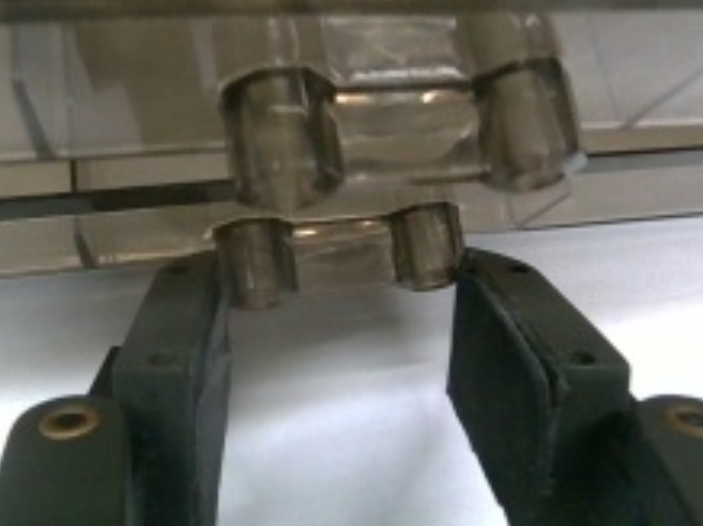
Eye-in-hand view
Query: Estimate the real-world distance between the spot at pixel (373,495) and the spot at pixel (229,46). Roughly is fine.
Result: About 8 cm.
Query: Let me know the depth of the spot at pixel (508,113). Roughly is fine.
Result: Somewhere near 7 cm.
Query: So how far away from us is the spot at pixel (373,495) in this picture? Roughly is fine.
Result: It's roughly 11 cm from the lens.
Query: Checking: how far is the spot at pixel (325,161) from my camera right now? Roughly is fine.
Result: Estimated at 6 cm.
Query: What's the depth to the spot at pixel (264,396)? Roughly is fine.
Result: I'd estimate 11 cm.
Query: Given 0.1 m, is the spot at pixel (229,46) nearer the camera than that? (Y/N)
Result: Y.
